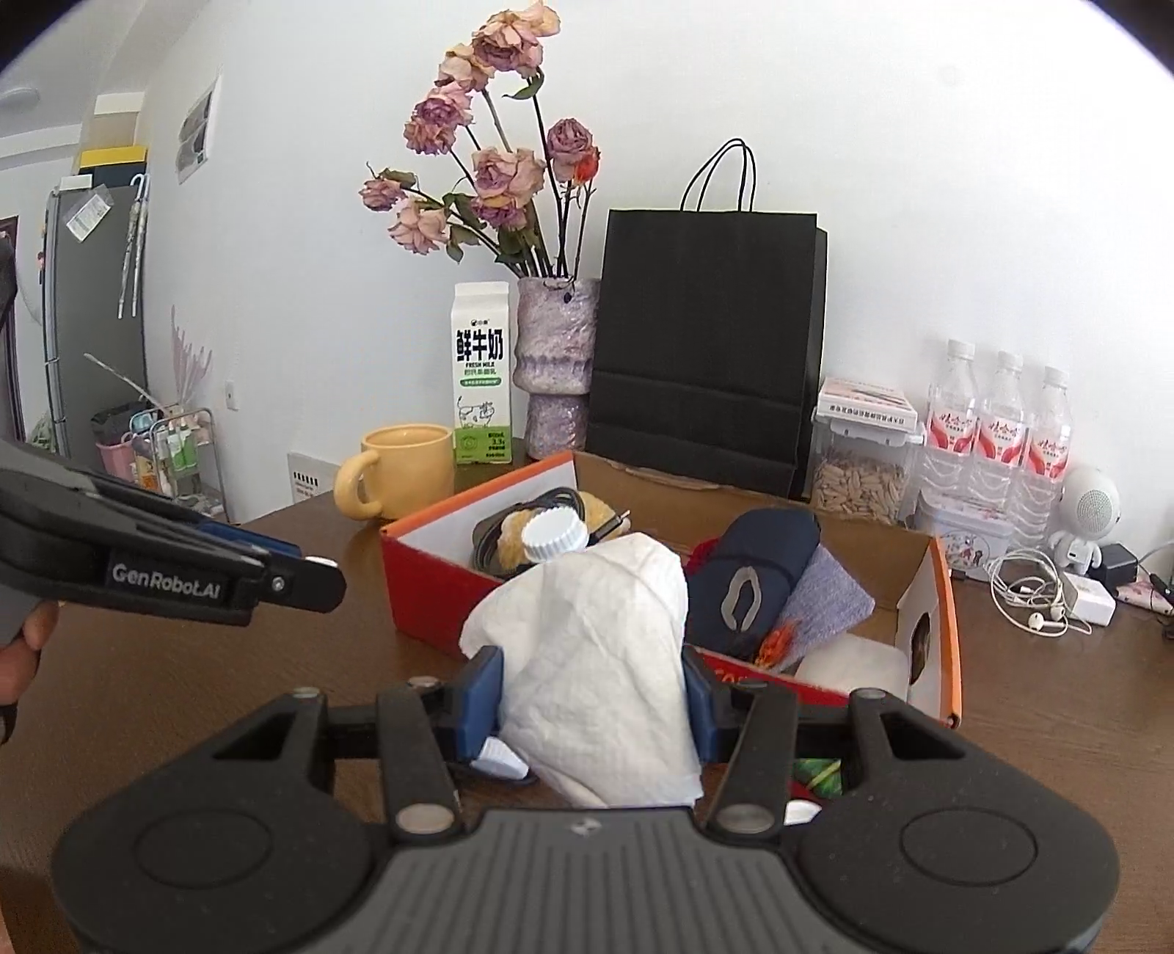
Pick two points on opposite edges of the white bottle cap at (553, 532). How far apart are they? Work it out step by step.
Real size: about 3.9 cm
Endpoints: (522, 543), (585, 523)
Size in the image = sqrt((585 - 522)^2 + (543 - 523)^2) = 66 px
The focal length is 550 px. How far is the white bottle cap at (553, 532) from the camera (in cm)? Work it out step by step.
Depth = focal length * real size / size in the image = 550 * 3.9 / 66 = 32.5 cm
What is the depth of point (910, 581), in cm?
37.4
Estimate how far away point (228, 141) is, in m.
1.09
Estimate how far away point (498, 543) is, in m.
0.39
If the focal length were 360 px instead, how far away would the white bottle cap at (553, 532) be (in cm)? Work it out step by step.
Depth = focal length * real size / size in the image = 360 * 3.9 / 66 = 21.3 cm
